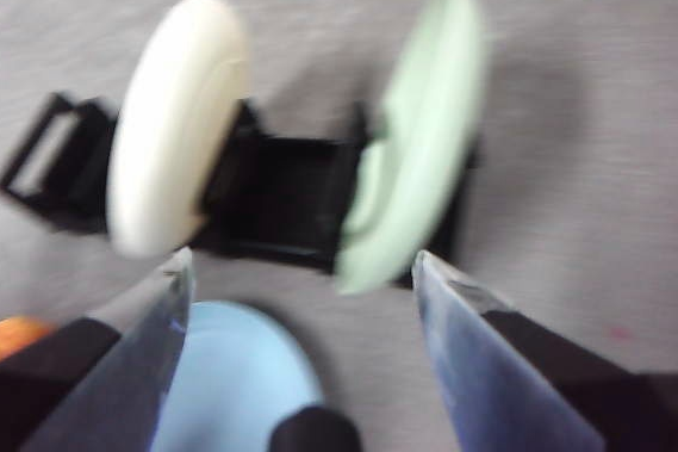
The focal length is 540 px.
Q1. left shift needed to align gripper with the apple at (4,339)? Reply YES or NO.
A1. YES.

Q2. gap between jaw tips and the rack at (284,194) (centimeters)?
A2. 31.9 cm.

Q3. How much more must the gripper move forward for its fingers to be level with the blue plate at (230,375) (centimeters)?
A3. 18.6 cm.

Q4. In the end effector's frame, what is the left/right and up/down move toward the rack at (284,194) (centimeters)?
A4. 1.8 cm to the left, 11.5 cm down.

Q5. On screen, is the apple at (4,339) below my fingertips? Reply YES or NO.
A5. YES.

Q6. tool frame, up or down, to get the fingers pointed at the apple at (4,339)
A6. Down.

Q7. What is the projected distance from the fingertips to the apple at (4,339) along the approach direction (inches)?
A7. 8.0 in.

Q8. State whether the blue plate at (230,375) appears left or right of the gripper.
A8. Left.

